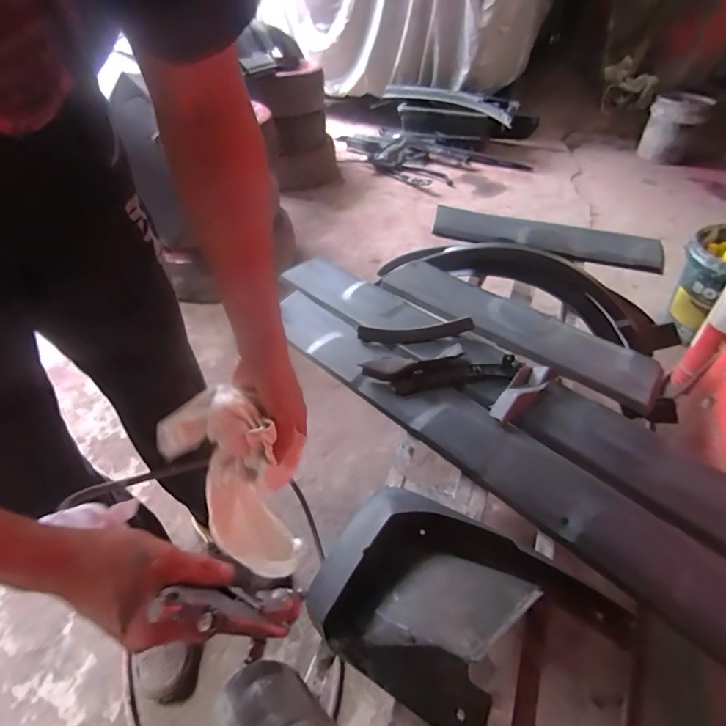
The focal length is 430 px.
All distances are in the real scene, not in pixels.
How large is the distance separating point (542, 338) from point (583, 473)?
31.4 centimetres

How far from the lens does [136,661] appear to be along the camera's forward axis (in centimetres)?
78.6

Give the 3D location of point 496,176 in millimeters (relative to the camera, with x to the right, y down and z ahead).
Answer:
(732, -1027, 2346)

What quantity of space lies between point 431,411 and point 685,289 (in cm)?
108.1

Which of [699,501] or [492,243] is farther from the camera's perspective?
[492,243]

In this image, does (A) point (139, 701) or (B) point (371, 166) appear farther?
(B) point (371, 166)

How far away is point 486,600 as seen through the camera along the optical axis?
526mm

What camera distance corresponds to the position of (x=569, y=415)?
0.76m

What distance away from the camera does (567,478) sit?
674mm

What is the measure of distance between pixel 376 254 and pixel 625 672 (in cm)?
155.4

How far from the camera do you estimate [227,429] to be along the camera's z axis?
1.511 feet

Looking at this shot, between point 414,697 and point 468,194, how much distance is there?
2191 mm

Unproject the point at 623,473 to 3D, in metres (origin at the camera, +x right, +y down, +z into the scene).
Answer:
(0.426, 0.180, 0.697)

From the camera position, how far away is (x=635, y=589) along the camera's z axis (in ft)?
1.84

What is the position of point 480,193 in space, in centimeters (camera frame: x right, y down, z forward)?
(61.0, -87.9, 220.9)

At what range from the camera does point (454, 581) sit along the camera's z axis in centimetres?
55.2

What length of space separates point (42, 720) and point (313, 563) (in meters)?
0.52

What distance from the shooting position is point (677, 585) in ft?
1.85

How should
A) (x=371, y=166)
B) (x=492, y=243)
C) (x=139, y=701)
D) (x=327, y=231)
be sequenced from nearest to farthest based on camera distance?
(x=139, y=701) → (x=492, y=243) → (x=327, y=231) → (x=371, y=166)

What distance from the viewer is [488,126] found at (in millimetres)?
2452

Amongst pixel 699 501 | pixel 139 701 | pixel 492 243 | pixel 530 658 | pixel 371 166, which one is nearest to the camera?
pixel 530 658

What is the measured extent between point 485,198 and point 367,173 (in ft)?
2.13

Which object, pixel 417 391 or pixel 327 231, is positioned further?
pixel 327 231
